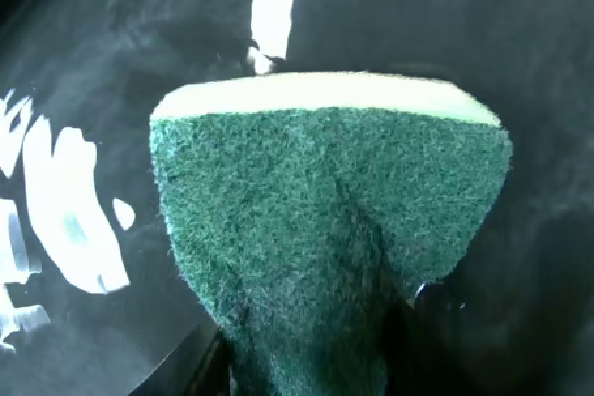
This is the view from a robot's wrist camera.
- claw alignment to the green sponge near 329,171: Right: 0.3 cm; up: 4.3 cm.
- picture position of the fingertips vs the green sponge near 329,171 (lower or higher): Lower.
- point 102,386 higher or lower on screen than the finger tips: Lower.
